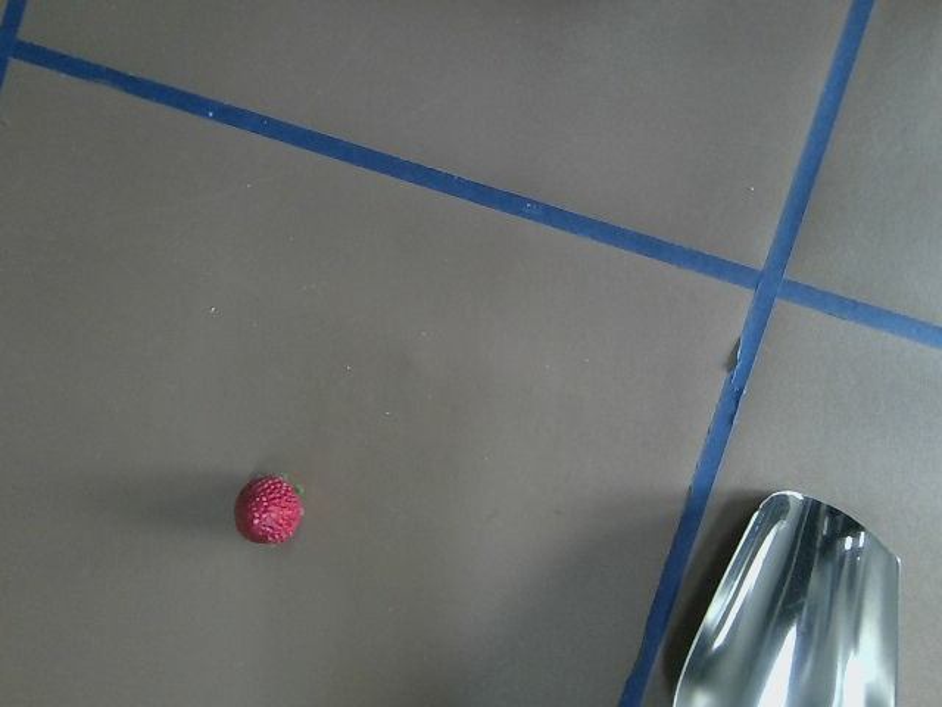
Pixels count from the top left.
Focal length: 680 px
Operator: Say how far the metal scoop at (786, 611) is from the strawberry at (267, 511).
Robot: 9.6 inches
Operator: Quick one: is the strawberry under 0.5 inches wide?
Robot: no
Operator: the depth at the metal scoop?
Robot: 12.4 inches
